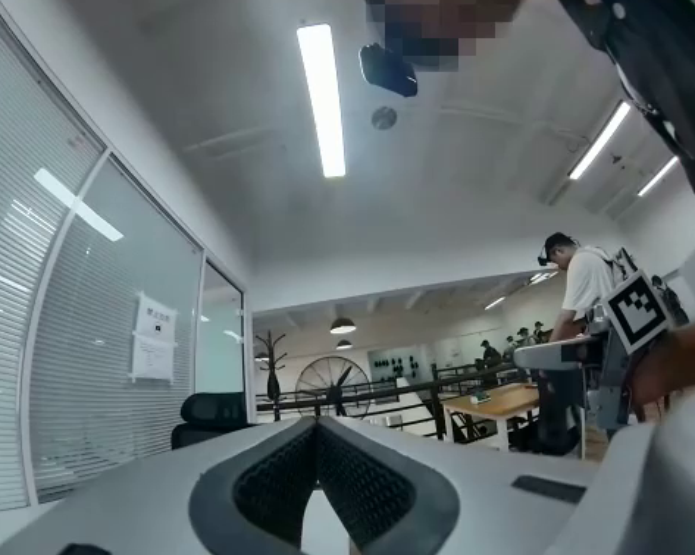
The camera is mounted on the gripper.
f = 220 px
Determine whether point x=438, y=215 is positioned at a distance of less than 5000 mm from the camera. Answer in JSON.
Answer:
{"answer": true}
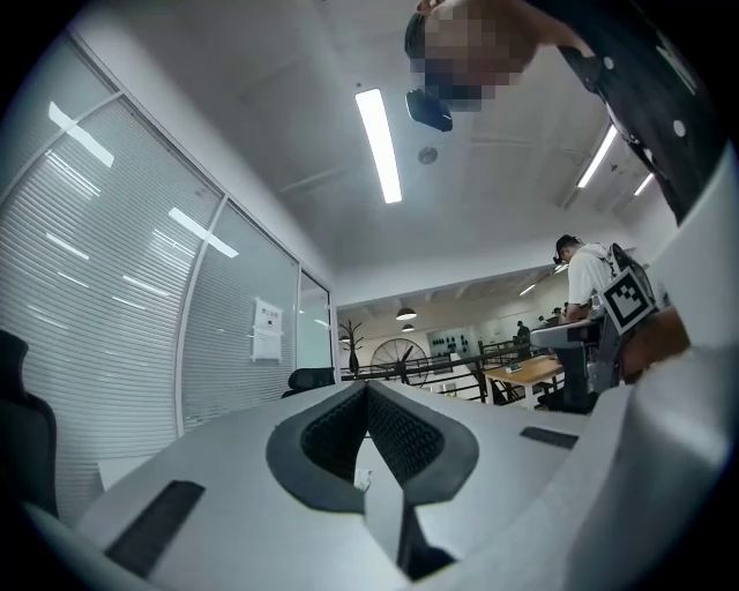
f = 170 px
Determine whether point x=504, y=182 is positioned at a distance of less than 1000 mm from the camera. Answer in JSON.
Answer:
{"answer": false}
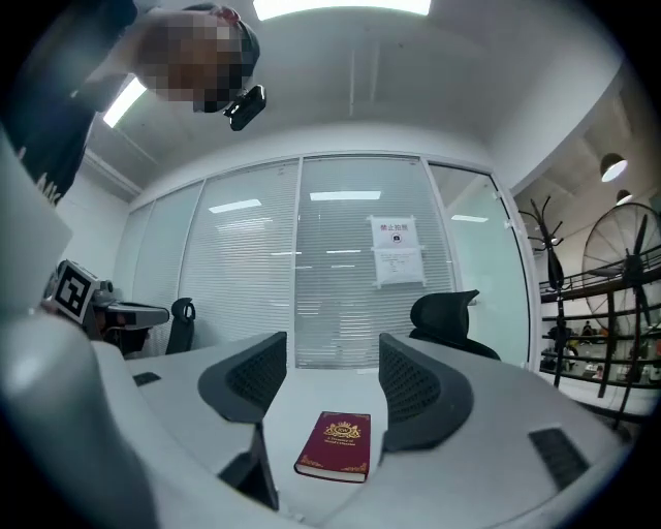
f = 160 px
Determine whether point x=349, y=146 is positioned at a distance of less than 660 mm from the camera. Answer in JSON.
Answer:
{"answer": false}
